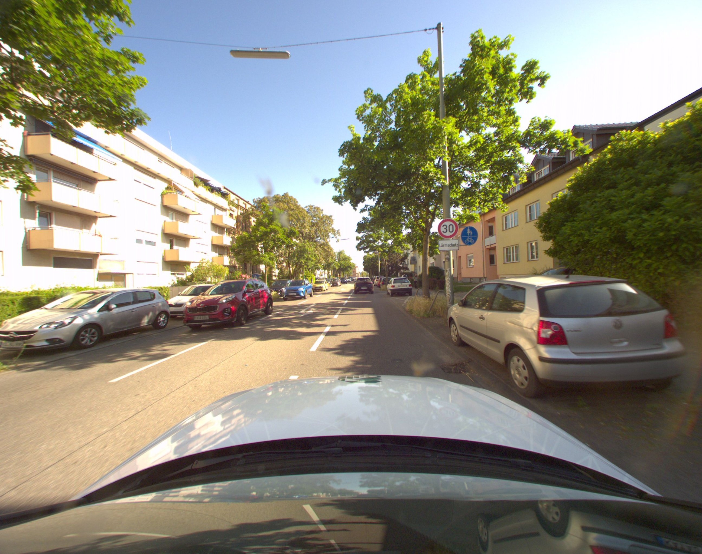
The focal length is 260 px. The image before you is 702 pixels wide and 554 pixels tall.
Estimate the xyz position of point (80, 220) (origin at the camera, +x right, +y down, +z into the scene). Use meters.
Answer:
(-19.18, -3.79, 18.25)

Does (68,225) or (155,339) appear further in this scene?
(68,225)

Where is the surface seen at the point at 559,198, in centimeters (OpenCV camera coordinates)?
(615, -231, 792)

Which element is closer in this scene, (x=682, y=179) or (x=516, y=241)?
(x=682, y=179)

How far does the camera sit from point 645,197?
591 cm

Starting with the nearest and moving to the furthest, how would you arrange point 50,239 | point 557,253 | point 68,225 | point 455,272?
point 557,253 < point 50,239 < point 68,225 < point 455,272

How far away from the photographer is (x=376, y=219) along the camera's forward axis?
13.1 meters

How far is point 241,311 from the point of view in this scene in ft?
29.9

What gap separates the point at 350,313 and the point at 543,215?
751 centimetres

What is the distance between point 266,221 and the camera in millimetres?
19705

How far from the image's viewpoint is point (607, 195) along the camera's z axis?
615 centimetres

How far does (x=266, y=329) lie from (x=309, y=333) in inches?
60.7

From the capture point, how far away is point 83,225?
722 inches

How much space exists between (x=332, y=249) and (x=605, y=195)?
4149 centimetres

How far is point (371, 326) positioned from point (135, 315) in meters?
7.37

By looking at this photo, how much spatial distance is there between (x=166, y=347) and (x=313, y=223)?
40.7 metres

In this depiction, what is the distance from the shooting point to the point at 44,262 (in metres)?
16.0

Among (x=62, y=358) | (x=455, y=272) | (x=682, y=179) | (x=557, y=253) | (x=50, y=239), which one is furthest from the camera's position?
(x=455, y=272)

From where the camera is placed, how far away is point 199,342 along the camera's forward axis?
6.44 metres

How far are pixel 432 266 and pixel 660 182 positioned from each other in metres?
38.7

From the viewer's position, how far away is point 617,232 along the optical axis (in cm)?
593

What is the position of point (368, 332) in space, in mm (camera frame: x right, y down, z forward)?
(336, 1529, 7169)
